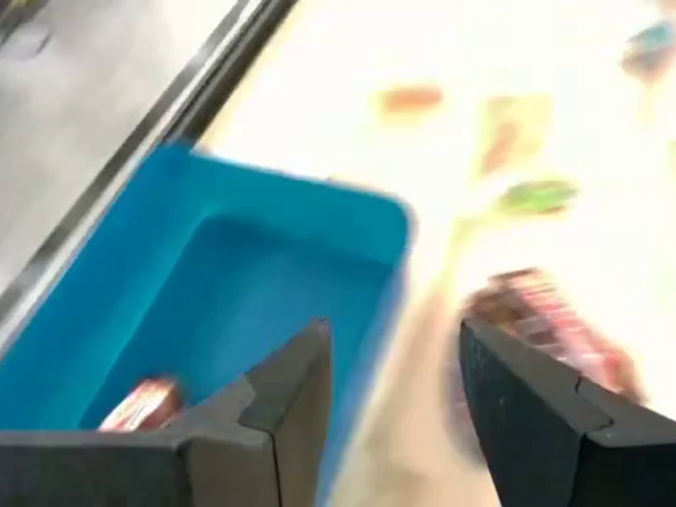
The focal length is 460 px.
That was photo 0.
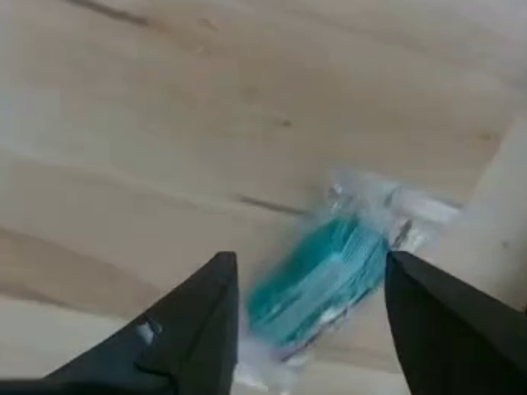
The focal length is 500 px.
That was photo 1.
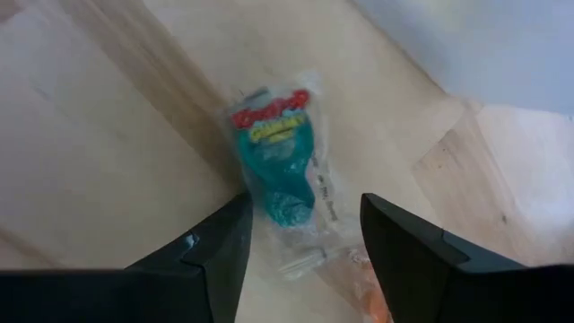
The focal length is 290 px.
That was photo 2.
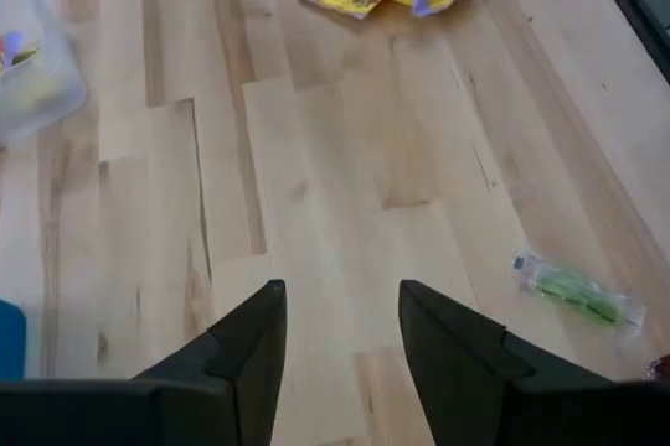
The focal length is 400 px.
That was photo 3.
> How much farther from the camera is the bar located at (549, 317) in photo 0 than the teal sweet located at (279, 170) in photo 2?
14.3 cm
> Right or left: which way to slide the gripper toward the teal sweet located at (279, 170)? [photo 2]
Left
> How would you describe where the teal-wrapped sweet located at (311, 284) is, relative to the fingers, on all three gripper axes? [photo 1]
0.1 cm to the left, 1.8 cm down, 2.8 cm forward
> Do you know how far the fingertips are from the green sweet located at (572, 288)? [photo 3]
21.6 cm
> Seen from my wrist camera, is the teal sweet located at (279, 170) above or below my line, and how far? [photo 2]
1.7 cm up
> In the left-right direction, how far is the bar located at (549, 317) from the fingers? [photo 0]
9.3 cm to the right
